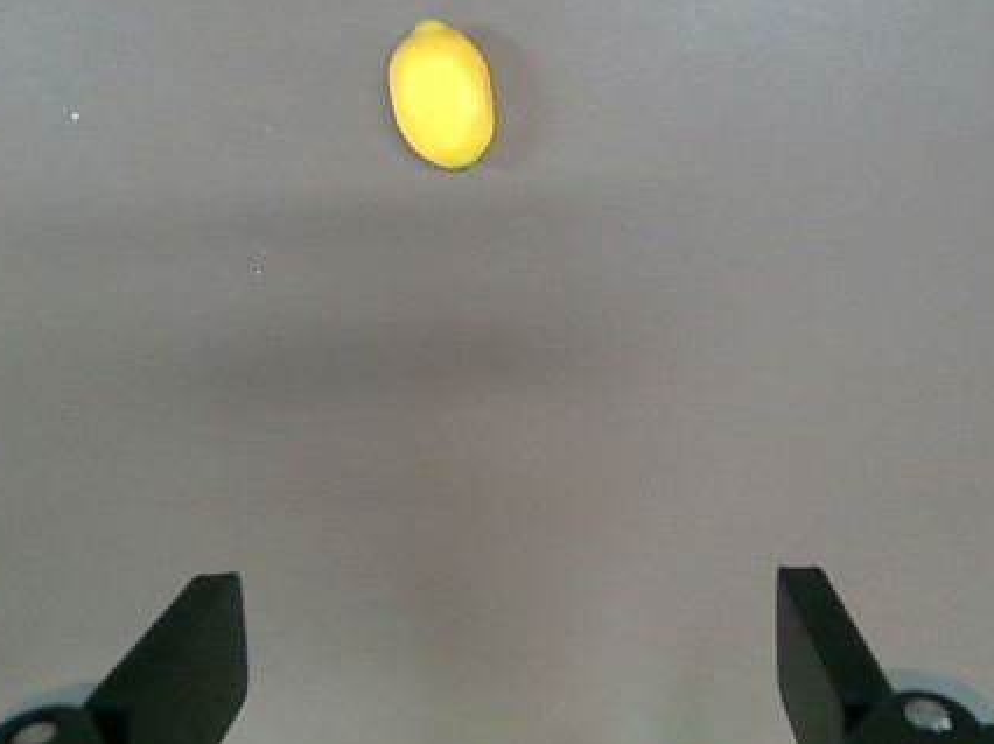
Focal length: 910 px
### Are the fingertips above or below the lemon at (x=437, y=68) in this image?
In the image, the fingertips are below the lemon at (x=437, y=68).

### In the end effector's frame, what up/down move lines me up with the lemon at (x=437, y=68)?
Move the gripper 12.7 cm up.

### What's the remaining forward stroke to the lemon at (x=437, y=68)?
Still 38.5 cm.

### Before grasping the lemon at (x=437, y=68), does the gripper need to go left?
Yes.

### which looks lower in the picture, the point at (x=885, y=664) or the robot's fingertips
The point at (x=885, y=664) is lower in the picture.

